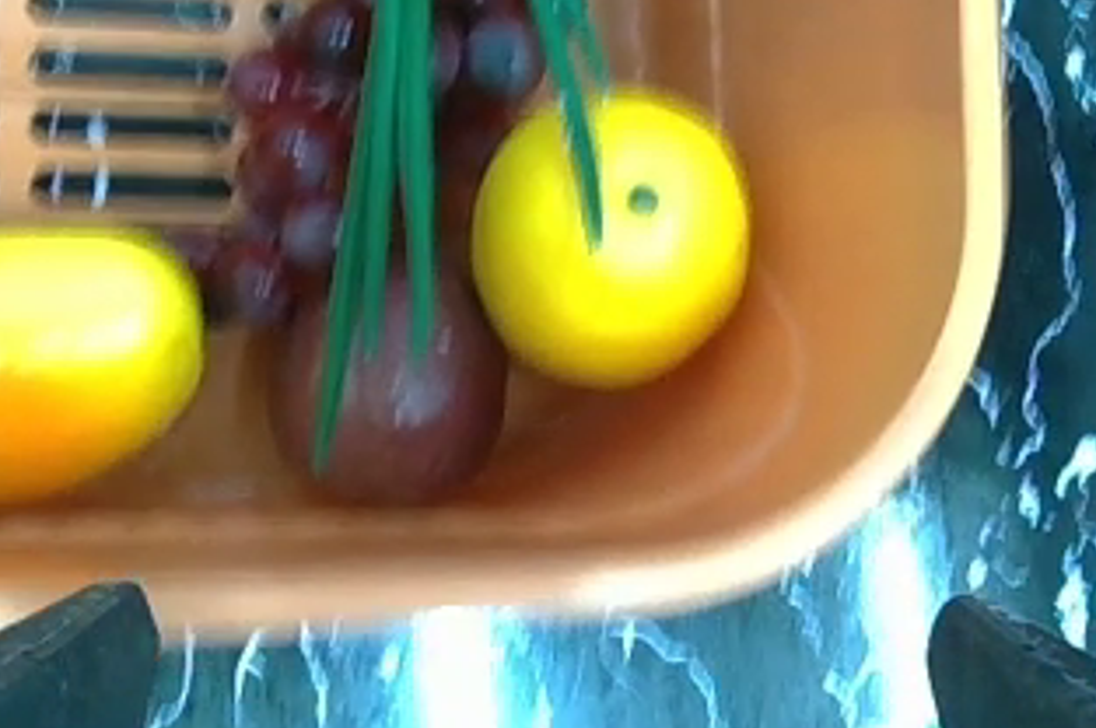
Identify the one closer to the camera: the food located at (449, 19) or the basket located at (835, 421). -> The basket.
How wide is the round lemon located at (614, 239) from the gripper's point of view? A rough figure will do. -> 6 cm.
